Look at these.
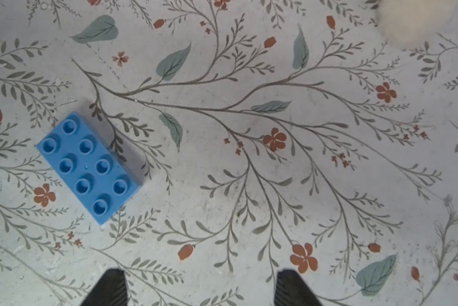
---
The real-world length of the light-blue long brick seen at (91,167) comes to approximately 64 millimeters.
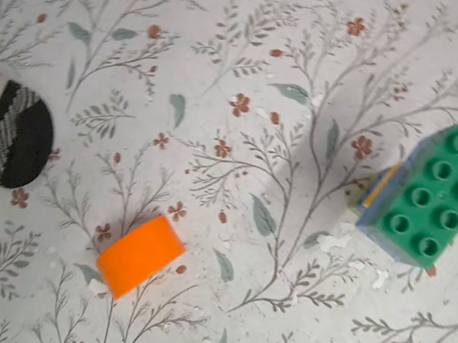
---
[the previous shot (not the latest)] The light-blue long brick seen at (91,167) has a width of 32 millimeters.
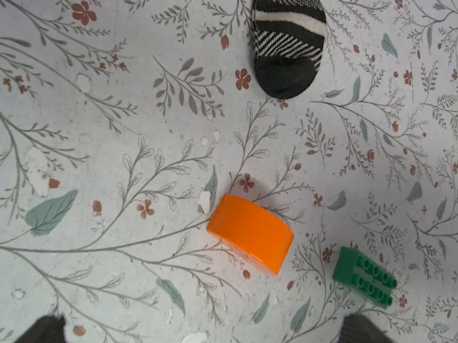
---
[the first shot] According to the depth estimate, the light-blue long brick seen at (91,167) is 198 millimeters from the camera.
